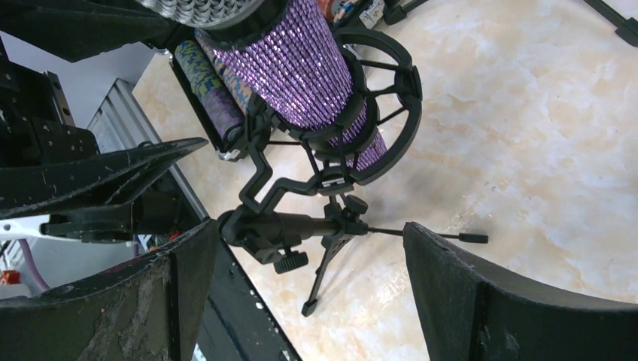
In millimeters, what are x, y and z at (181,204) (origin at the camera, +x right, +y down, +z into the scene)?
(-196, 32, 461)

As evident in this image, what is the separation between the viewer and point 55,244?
635mm

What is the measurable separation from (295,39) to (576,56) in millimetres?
277

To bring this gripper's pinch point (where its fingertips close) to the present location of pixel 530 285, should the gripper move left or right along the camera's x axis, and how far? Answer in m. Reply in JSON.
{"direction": "right", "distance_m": 0.055}

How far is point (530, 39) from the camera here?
0.284 meters

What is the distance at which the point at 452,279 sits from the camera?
95 millimetres

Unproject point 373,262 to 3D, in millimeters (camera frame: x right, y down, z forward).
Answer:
(55, 81, 328)

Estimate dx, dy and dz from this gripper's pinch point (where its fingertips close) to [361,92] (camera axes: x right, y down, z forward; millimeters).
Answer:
(24, -63, 6)

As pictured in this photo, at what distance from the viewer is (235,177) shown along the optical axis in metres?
0.433

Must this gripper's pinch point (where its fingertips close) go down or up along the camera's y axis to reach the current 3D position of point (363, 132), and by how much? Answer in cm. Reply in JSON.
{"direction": "up", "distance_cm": 4.8}

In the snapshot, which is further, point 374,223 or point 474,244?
point 374,223

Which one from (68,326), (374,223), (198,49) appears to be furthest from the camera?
(198,49)

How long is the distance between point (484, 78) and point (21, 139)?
35.2 cm

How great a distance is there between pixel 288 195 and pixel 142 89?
0.368 m

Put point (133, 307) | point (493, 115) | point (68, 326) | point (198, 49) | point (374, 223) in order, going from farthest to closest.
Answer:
point (198, 49), point (374, 223), point (493, 115), point (133, 307), point (68, 326)

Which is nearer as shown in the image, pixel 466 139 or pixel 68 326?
pixel 68 326

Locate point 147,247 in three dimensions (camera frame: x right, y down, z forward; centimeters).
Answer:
(-26.7, 10.0, 50.1)

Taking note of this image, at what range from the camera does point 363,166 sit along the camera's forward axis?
0.198 meters

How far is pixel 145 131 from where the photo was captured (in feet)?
1.772

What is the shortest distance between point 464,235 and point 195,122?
396 millimetres

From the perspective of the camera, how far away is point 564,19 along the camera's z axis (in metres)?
0.274

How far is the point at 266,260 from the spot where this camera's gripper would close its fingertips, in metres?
0.033

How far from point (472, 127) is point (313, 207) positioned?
182mm

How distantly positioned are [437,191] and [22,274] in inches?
33.05

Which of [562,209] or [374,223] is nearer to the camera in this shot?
[562,209]

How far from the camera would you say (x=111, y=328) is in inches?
2.76

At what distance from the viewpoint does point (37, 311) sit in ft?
0.170
